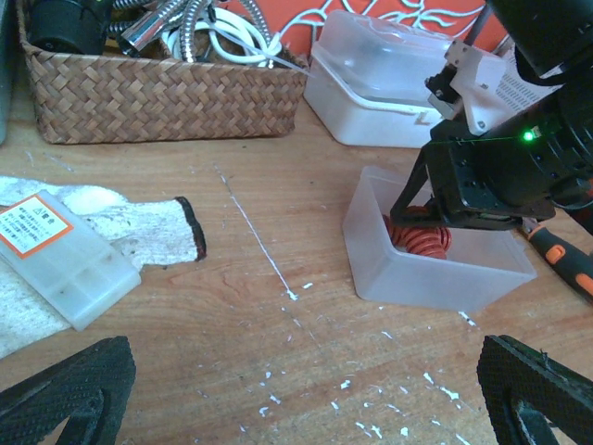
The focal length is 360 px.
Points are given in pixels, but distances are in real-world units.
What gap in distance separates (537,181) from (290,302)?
0.19 m

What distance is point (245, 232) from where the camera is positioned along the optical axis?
1.074 ft

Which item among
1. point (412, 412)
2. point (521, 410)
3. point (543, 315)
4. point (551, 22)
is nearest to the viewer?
point (521, 410)

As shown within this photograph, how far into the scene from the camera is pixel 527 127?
213 mm

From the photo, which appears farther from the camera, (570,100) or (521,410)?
(570,100)

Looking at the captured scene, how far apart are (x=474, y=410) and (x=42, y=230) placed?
33.5 cm

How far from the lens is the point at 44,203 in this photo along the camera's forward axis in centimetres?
24.5

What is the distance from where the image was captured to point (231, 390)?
227 mm

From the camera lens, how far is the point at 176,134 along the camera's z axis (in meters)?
0.37

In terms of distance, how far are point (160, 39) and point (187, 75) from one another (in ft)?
0.16

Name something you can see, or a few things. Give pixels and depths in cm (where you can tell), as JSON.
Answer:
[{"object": "wicker basket", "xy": [157, 93], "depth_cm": 32.8}, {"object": "work glove", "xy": [121, 227], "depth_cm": 27.1}, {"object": "white lidded box", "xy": [380, 84], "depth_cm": 44.5}, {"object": "small clear case", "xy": [60, 259]}, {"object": "bin", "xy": [435, 273], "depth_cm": 28.5}]

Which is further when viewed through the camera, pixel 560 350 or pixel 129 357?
pixel 560 350

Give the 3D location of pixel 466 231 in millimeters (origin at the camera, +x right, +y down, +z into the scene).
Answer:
(174, 5, 382)

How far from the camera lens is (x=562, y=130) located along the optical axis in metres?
0.20

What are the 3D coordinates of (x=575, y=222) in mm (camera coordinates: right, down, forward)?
(446, -8, 583)

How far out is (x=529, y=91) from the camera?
1.997 ft

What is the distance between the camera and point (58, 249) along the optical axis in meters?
0.23

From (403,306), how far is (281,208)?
0.494ft
